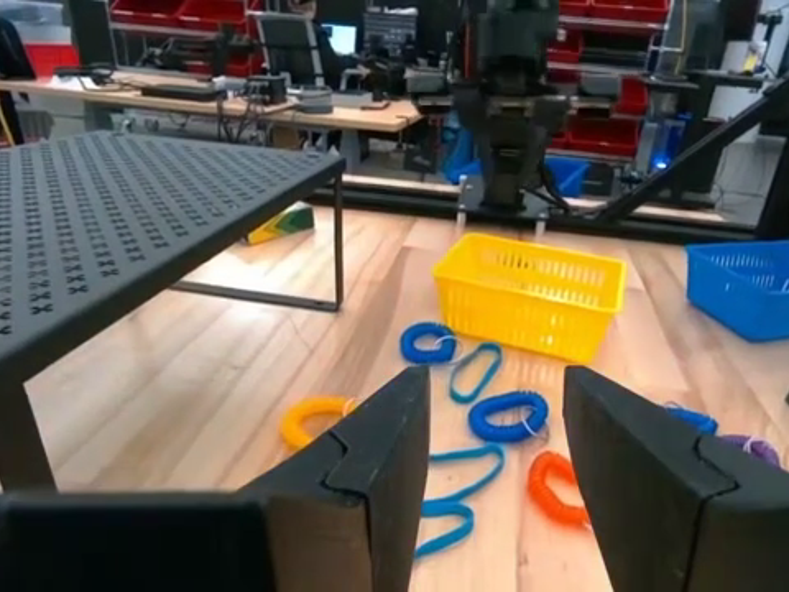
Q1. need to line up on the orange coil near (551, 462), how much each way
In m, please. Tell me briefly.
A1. Move the gripper 0.050 m to the right and 0.148 m down.

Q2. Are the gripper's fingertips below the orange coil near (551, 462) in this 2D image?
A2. No.

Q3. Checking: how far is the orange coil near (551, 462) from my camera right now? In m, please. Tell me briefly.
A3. Maybe 0.324 m.

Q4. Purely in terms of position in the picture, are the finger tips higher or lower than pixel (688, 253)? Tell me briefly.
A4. The finger tips are lower in the picture.

